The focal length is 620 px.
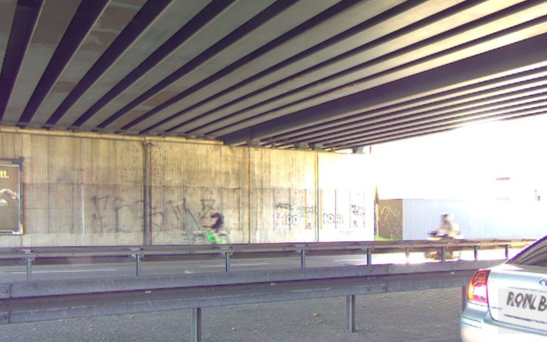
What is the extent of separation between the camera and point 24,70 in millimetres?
16405

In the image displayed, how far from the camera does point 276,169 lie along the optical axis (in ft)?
103

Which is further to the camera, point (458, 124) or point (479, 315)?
point (458, 124)

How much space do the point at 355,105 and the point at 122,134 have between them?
1027cm

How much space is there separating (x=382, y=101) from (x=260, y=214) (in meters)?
9.81

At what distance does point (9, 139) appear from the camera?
23894mm

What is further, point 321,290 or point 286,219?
point 286,219

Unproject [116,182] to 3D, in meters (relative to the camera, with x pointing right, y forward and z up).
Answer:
(-6.83, 26.40, -0.46)

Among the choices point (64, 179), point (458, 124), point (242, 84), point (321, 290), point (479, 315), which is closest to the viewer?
point (479, 315)

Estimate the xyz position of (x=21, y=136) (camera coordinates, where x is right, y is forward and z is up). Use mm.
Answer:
(-10153, 24217, 1365)

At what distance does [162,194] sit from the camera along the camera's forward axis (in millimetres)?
27636

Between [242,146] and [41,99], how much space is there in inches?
459

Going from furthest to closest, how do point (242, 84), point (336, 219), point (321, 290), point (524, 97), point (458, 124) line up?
point (336, 219), point (458, 124), point (524, 97), point (242, 84), point (321, 290)

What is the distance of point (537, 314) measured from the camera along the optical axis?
4.56 meters

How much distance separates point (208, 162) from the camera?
29144 millimetres

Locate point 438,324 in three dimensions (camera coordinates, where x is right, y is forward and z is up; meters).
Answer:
(1.92, 7.34, -1.72)

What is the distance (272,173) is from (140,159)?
7.20 m

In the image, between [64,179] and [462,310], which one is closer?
[462,310]

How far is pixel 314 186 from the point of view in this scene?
32.9 meters

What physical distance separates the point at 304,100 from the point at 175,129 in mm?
9081

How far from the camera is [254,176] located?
3057cm

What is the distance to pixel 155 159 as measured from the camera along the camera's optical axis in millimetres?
27557

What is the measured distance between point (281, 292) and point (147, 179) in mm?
22098
